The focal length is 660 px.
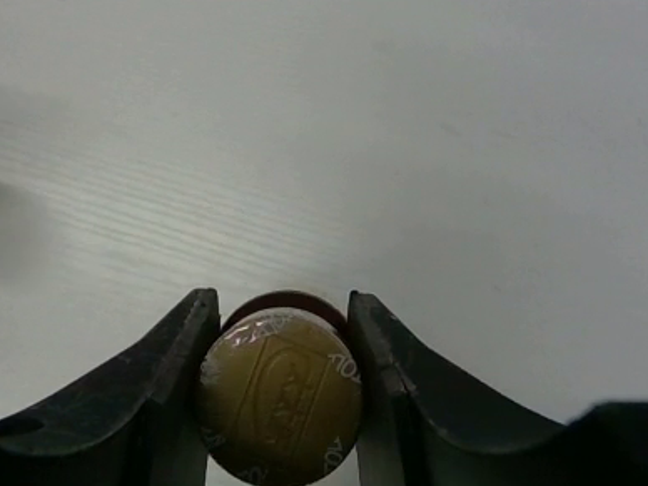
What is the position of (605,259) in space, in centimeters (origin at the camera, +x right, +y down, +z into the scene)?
(12.7, 0.7, 30.6)

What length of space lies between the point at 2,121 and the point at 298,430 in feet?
0.827

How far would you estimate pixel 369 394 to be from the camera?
0.355 feet

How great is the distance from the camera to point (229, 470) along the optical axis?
0.338 ft

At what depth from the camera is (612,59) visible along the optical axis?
320 mm

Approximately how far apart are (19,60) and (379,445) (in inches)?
10.78

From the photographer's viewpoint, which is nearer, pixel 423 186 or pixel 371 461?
pixel 371 461

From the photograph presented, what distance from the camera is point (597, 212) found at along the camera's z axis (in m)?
0.309

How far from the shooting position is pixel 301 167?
0.985ft

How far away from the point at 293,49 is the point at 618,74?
15.6cm

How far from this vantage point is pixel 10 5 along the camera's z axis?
29.9cm

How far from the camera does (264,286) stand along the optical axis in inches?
11.48

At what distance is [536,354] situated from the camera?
0.298m

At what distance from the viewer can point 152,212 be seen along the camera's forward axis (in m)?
0.292

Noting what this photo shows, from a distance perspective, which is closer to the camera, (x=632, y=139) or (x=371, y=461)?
(x=371, y=461)

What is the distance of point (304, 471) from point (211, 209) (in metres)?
0.203

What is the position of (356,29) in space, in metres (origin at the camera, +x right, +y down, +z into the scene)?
(0.015, -0.102, 0.311)

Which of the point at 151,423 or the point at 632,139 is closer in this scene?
the point at 151,423

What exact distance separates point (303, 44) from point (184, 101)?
0.204ft

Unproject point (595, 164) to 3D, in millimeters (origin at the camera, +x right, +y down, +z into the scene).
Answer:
(126, -37, 312)

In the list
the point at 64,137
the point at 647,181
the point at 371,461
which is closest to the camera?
the point at 371,461

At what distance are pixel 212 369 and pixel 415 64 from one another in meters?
0.240

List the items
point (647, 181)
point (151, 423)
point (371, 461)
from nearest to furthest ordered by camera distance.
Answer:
point (151, 423), point (371, 461), point (647, 181)
